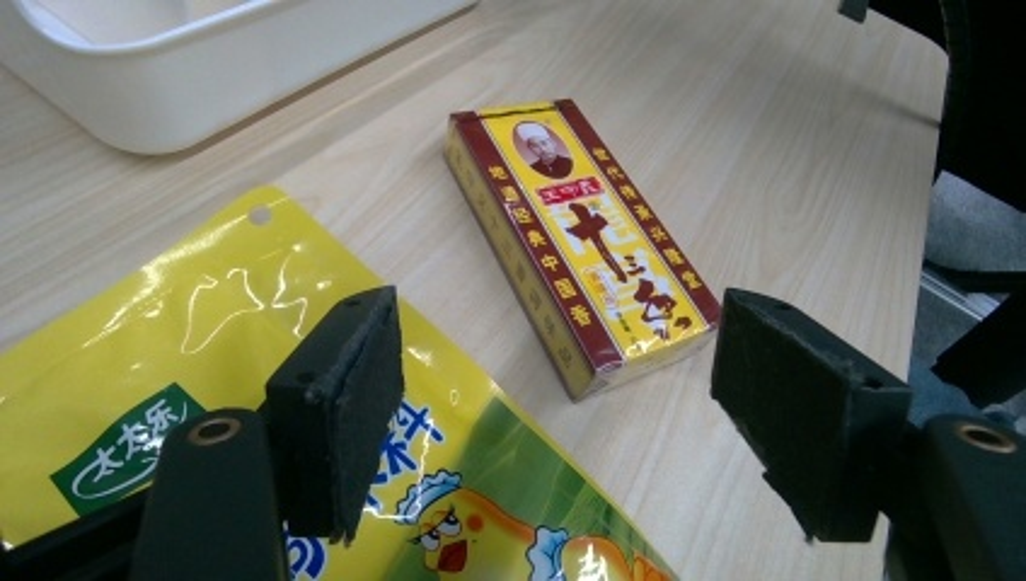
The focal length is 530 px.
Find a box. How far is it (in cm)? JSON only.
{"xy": [618, 301], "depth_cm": 17.6}
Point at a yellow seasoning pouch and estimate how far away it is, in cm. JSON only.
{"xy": [485, 509], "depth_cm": 13.4}
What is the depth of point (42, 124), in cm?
19.1
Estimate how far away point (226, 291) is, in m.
0.16
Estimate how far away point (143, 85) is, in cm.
16.2
